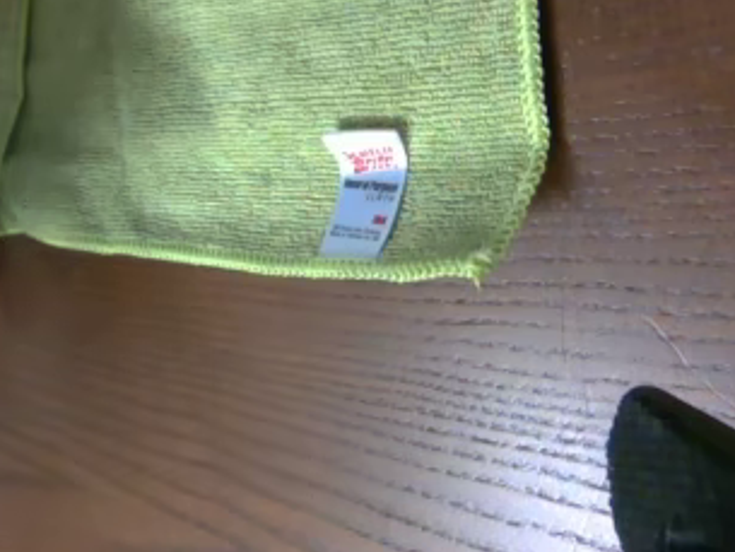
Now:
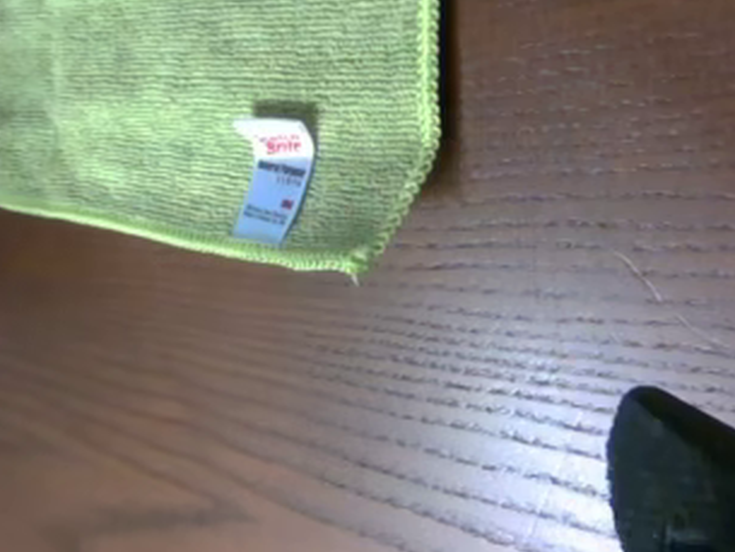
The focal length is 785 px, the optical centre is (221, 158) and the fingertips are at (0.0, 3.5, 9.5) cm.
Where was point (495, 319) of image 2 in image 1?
[521, 376]
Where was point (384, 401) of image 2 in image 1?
[410, 452]
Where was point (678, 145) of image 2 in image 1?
[705, 214]
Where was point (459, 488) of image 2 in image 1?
[483, 542]
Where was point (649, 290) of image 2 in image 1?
[676, 354]
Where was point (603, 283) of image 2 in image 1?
[630, 345]
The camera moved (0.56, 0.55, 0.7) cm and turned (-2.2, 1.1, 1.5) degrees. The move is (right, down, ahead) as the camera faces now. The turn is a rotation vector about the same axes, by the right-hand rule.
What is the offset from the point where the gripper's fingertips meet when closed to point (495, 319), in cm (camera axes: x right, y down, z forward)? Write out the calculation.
In image 1: (521, 376)
Lens distortion: small
With the camera's turn undone = (521, 376) rotated by (2.2, -1.1, -1.5) degrees = (506, 335)
Disparity in y = 335 - 319 = 16 px
Pixels from centre = 335 - 158 = 177 px
Depth = (focal length × move down - pixels from centre × move ahead) / disparity = (785 × 0.55 - 177 × 0.7) / 16 = (431.75 - 123.9) / 16 = 307.85 / 16 = 19.2 cm
Right of the camera = (x - centre x) × depth / focal length = (495 - 221) × 19.2 / 785 = 6.7 cm
Down from the camera = (y - centre y) × depth / focal length = (319 - 158) × 19.2 / 785 = 3.9 cm
From the fingertips = (right, down, depth) - fingertips = (6.7, 3.9, 19.2) - (0.0, 3.5, 9.5) = (6.7, 0.4, 9.7) cm
Between the fingers? no
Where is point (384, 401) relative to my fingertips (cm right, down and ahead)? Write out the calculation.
In image 1: (410, 452)
Lens distortion: small
With the camera's turn undone = (410, 452) rotated by (2.2, -1.1, -1.5) degrees = (399, 412)
Disparity in x = 399 - 384 = 15 px
Pixels from centre = 399 - 221 = 178 px
Depth = (focal length × move right - pixels from centre × move ahead) / disparity = (785 × 0.56 - 178 × 0.7) / 15 = (439.6 - 124.6) / 15 = 315 / 15 = 21.0 cm
Right of the camera = (x - centre x) × depth / focal length = (384 - 221) × 21.0 / 785 = 4.4 cm
Down from the camera = (y - centre y) × depth / focal length = (401 - 158) × 21.0 / 785 = 6.5 cm
From the fingertips = (right, down, depth) - fingertips = (4.4, 6.5, 21.0) - (0.0, 3.5, 9.5) = (4.4, 3.0, 11.5) cm
Between the fingers? no
